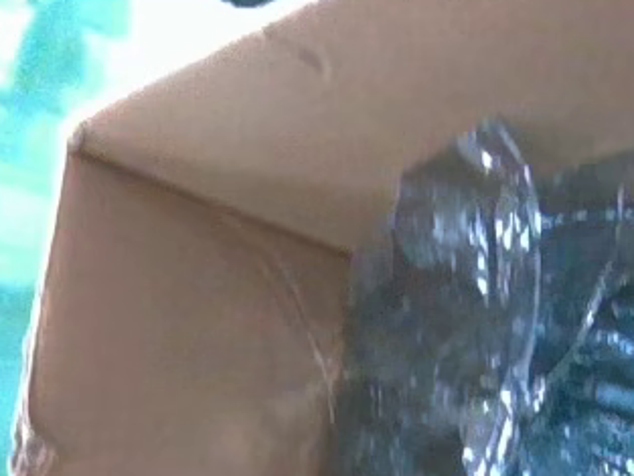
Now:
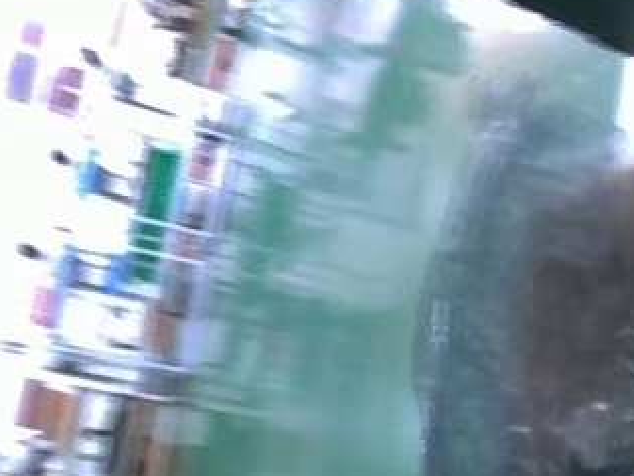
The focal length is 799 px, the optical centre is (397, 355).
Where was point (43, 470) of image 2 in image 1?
out of view
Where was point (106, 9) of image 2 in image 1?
out of view
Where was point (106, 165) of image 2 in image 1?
out of view
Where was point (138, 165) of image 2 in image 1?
out of view
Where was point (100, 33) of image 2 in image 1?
out of view
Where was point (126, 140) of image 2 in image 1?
out of view
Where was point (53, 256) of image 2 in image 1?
out of view
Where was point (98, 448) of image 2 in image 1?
out of view
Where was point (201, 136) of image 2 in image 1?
out of view
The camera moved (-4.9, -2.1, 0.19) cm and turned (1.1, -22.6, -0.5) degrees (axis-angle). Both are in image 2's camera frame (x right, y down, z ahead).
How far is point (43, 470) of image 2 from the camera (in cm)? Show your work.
In image 1: out of view, so can't triangulate
Estimated depth ≈ 646.2 cm
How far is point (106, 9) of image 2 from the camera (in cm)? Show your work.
In image 1: out of view, so can't triangulate
Estimated depth ≈ 643.8 cm
